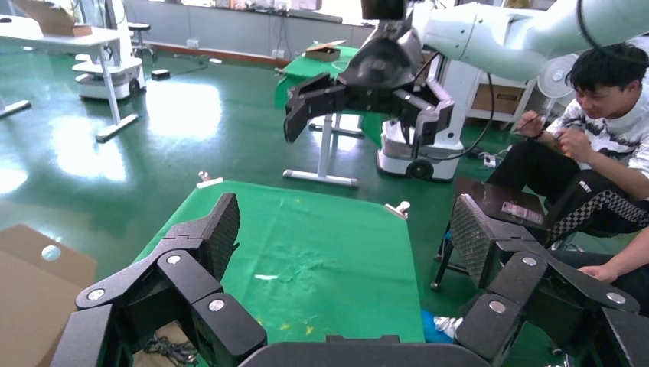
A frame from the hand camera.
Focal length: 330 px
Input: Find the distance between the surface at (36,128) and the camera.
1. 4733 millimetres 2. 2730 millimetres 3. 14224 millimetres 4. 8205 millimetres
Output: 2
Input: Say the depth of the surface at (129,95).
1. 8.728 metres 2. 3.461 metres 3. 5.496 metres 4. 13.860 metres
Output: 2
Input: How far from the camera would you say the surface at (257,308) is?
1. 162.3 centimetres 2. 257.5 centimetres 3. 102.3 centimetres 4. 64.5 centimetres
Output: 4
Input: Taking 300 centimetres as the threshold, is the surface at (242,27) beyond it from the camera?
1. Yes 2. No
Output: 1
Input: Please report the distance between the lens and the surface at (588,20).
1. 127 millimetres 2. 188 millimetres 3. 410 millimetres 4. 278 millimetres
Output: 3
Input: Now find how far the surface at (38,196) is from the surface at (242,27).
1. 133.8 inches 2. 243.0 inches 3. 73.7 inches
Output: 1
